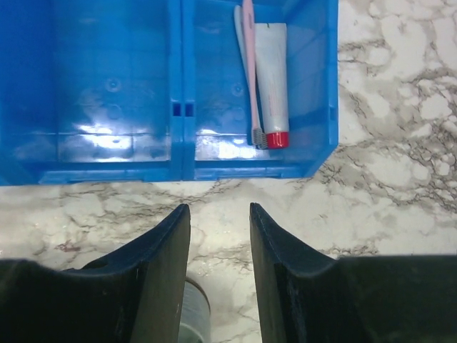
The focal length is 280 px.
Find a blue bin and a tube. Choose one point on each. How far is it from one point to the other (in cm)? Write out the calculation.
Blue bin: at (121, 89), depth ≈ 33.4 cm
Tube: at (270, 35), depth ≈ 36.0 cm
Difference across the image ≈ 19.8 cm
Depth difference = 36.0 - 33.4 = 2.6 cm
Distance = sqrt(difference across the image^2 + depth difference^2) = sqrt(19.8^2 + 2.6^2) = 20.0 cm
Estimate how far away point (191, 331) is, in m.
0.25
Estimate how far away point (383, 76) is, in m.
0.41
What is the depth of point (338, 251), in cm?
41.0
